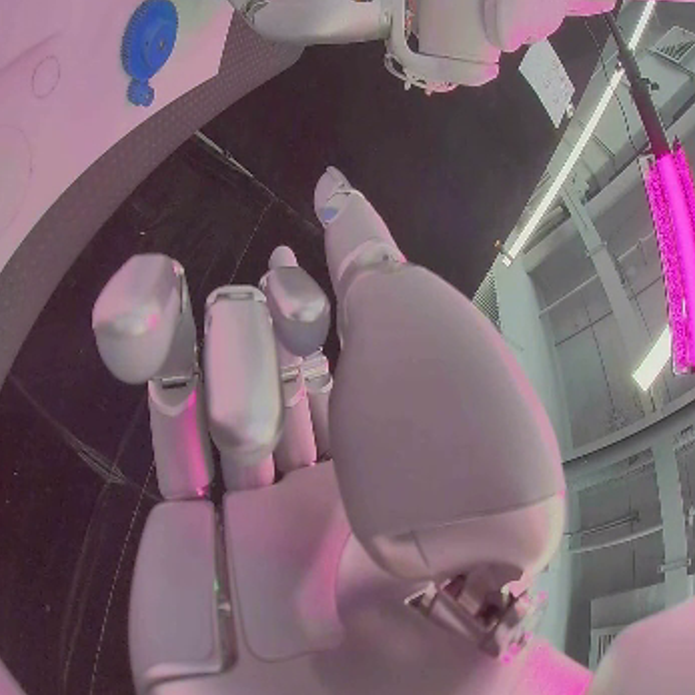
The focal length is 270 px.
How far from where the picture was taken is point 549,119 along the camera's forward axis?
79.3cm

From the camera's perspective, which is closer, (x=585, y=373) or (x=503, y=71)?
(x=503, y=71)

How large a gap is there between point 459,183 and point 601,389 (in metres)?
2.399

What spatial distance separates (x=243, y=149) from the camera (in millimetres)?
838

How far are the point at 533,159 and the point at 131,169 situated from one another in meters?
1.363

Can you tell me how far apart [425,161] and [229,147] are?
75.5 centimetres

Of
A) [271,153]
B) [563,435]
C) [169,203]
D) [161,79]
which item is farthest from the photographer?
[563,435]

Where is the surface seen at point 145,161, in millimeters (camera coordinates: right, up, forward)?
(-248, 167, 238)

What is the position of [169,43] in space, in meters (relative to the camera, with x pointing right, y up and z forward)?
(-0.161, 0.200, 0.140)

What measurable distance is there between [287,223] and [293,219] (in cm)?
3.6

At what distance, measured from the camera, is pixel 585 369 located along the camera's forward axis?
203.7 cm

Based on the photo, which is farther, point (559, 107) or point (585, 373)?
point (585, 373)

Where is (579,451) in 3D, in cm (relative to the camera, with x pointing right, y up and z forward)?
(153.9, -63.1, 137.5)

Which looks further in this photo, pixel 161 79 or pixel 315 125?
pixel 315 125

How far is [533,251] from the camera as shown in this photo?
2530 mm

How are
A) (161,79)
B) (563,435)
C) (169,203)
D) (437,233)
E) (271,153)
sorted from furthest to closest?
(563,435) → (437,233) → (271,153) → (169,203) → (161,79)

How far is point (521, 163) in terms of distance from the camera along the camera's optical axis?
2.950 ft

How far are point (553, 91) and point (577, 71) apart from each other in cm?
20.5

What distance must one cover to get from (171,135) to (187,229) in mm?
543

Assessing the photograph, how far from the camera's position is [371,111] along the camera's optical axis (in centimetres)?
80.9

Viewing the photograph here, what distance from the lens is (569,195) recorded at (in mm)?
1855

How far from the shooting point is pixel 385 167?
912mm

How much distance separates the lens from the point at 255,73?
0.382m
